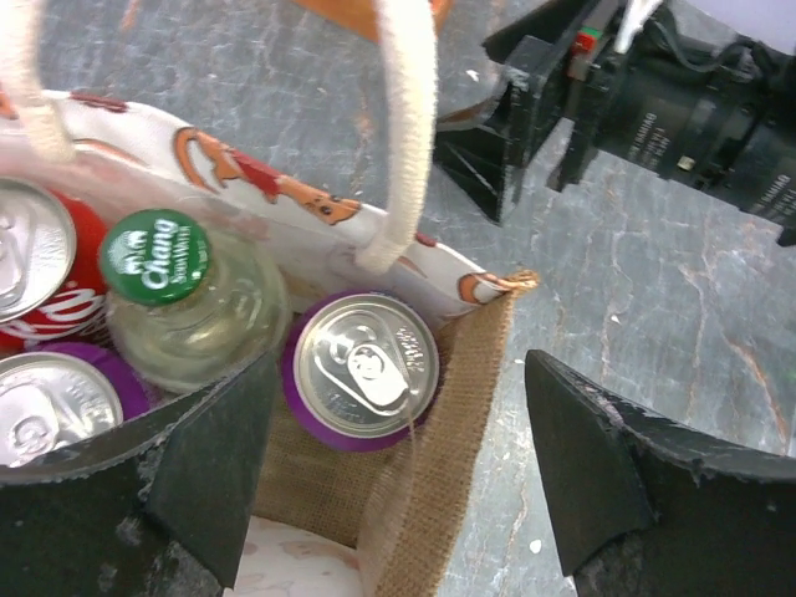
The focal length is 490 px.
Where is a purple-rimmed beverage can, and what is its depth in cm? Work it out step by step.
Location: (363, 368)
Endpoints: (360, 294), (360, 449)
Size in pixels = 449 − 294 = 155 px
True size ≈ 5.9 cm
Distance = focal length × true size ÷ size in pixels = 490 × 5.9 ÷ 155 = 18.7 cm
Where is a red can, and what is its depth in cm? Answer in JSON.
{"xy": [31, 266], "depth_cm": 16.6}
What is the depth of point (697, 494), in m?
0.061
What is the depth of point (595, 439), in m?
0.092
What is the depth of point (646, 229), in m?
0.358
